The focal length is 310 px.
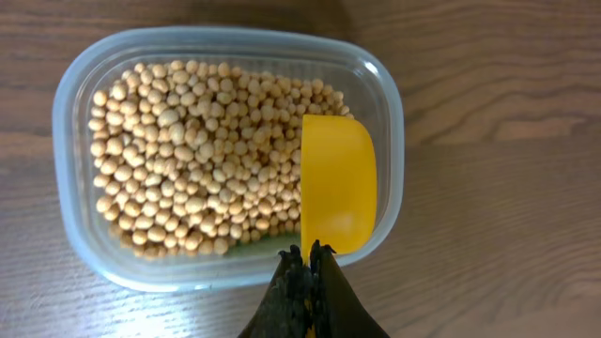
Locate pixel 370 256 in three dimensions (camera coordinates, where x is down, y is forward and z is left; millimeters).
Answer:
(74, 251, -60)

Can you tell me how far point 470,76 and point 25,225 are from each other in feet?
1.13

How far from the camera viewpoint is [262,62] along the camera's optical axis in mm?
159

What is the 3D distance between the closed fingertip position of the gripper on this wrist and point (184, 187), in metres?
0.08

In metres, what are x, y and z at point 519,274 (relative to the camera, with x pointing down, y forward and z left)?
(0.108, 0.305, -0.225)

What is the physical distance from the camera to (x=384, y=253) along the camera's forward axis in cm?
25.5

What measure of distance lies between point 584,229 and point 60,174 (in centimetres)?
46.1

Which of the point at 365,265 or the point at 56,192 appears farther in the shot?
the point at 365,265

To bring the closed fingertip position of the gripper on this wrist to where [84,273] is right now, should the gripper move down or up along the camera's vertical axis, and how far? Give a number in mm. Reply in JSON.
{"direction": "down", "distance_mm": 32}

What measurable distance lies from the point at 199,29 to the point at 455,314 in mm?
316

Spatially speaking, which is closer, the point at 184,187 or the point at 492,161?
the point at 184,187

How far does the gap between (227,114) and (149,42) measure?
46 millimetres

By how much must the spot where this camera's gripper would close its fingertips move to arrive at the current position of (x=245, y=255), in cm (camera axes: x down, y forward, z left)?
(1.0, 5.9, 2.6)

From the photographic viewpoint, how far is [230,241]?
16.0 cm

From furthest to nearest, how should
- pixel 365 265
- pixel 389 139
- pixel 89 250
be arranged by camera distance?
pixel 365 265
pixel 389 139
pixel 89 250

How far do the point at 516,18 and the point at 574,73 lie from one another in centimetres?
9.2

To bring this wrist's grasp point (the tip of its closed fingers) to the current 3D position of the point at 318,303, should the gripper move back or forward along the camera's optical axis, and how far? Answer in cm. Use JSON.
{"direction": "back", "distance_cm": 2.8}

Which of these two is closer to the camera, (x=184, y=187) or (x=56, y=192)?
(x=184, y=187)

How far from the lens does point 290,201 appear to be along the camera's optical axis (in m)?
0.18

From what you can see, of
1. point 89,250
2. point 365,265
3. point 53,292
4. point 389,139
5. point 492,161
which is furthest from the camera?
point 492,161

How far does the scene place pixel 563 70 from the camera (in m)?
0.30

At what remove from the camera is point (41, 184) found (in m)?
0.18

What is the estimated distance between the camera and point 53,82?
17.7cm

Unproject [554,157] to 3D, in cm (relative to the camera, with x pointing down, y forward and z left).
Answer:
(-1.0, 30.5, -26.0)

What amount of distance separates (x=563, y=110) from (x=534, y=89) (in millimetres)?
46

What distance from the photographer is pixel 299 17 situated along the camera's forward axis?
21.6cm

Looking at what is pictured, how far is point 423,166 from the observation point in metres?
0.26
